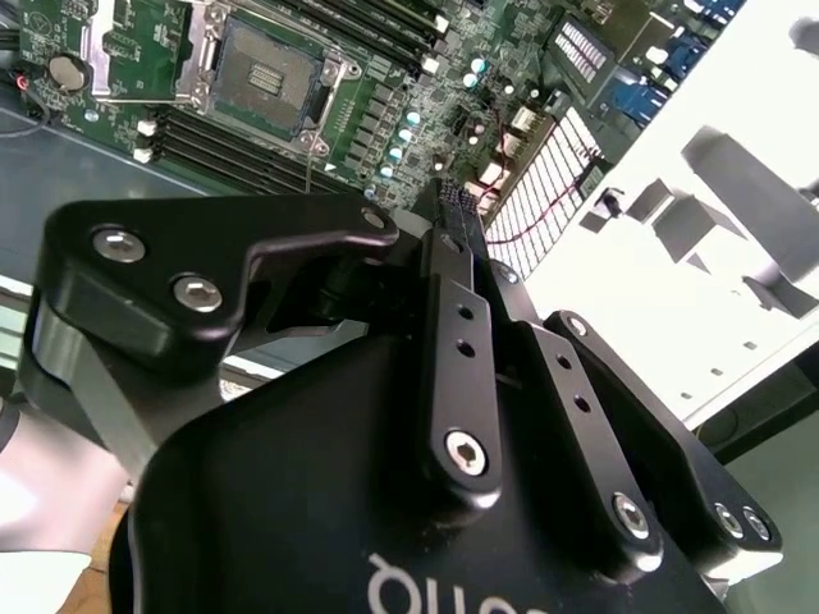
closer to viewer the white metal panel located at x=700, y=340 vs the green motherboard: green motherboard
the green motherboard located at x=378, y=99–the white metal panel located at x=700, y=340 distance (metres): 0.363
